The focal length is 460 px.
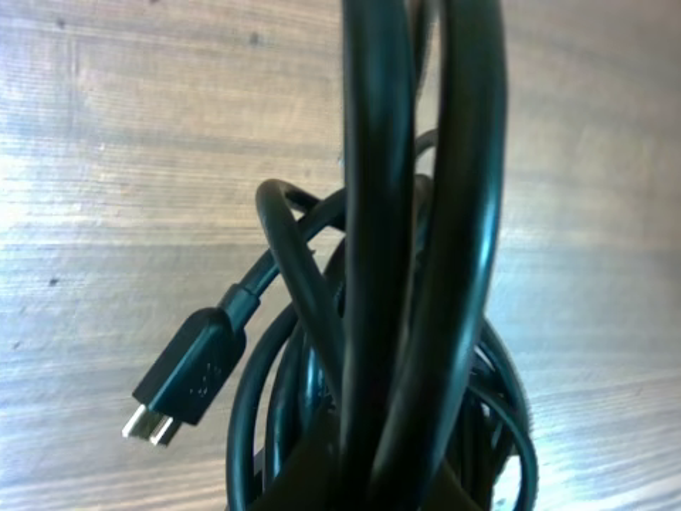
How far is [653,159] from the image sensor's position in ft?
1.29

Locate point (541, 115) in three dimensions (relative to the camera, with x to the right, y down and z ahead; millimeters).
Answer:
(155, -108, 344)

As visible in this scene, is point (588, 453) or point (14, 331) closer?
point (14, 331)

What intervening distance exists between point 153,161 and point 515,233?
0.25 meters

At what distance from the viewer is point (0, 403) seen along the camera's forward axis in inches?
9.12

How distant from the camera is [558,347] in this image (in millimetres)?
362

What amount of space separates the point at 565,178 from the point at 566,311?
0.11m

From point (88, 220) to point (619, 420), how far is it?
17.34 inches

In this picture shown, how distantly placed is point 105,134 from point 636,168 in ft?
1.33

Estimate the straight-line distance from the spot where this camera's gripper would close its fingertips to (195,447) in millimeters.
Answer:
206

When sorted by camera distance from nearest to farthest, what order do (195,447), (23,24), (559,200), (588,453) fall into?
(23,24), (195,447), (559,200), (588,453)

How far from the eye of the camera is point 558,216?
355mm

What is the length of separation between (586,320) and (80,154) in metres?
0.38

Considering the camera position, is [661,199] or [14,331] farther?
[661,199]

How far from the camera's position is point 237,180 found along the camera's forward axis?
26.6 cm

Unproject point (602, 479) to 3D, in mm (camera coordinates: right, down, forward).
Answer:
(233, 199, 391)

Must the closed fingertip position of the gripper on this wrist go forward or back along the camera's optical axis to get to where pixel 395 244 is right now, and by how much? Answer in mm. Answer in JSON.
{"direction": "back", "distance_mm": 41}

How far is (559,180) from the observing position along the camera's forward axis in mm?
354

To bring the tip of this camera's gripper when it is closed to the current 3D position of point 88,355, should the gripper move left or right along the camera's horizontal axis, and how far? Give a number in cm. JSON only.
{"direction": "left", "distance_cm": 13.5}

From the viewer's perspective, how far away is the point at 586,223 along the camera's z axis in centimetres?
36.7

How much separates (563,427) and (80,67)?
0.42 metres

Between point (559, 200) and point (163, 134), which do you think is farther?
point (559, 200)

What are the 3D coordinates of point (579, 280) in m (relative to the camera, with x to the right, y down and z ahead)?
(0.198, 0.021, 0.367)

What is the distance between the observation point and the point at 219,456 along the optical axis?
0.887 ft

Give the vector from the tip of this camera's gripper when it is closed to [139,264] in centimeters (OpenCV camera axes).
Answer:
(-11.1, -2.9, 15.6)

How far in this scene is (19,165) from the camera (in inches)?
9.05

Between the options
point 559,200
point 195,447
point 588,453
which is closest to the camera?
point 195,447
